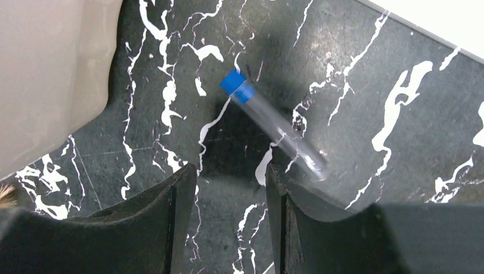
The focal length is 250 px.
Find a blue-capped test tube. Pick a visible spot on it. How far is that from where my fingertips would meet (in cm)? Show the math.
Where the fingertips would meet: pixel (229, 168), depth ~ 14.9 cm
Blue-capped test tube: pixel (237, 87), depth ~ 14.0 cm
Ahead = object depth - fingertip depth = 14.0 - 14.9 = -0.9 cm
Right of the fingertips ~ 0.5 cm
Down from the fingertips ~ -4.7 cm
Distance = sqrt(ahead**2 + right**2 + down**2) = sqrt((-0.9)**2 + 0.5**2 + (-4.7)**2) = 4.8 cm
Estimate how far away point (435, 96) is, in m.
0.13
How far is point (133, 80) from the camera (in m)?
0.15
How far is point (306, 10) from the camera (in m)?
0.12
